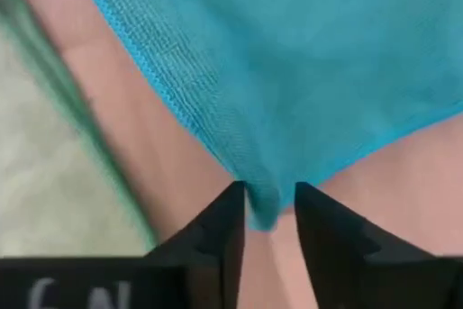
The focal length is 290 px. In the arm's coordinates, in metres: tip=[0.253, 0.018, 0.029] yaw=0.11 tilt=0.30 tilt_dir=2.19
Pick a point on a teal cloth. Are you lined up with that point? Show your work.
Teal cloth: at (301, 71)
Going straight down, the gripper lands at: (281, 174)
Offset right in the image ≈ 0.009 m
Offset up in the image ≈ 0.050 m
Image right, in the arm's axes = (cos(yaw), sin(yaw)) = (cos(0.11), sin(0.11)) = (0.994, 0.110)
Image up, in the arm's axes = (-sin(yaw), cos(yaw)) = (-0.110, 0.994)
Move = offset right * image right + offset up * image up = 0.009 * (0.994, 0.110) + 0.050 * (-0.110, 0.994) = (0.003, 0.051) m
New position = tip + move = (0.253, 0.018) + (0.003, 0.051) = (0.256, 0.069) m
Length of the move = sqrt(0.003^2 + 0.051^2) = 0.051 m
Lined up (within 0.02 m)? 0.051 >= 0.02, so no
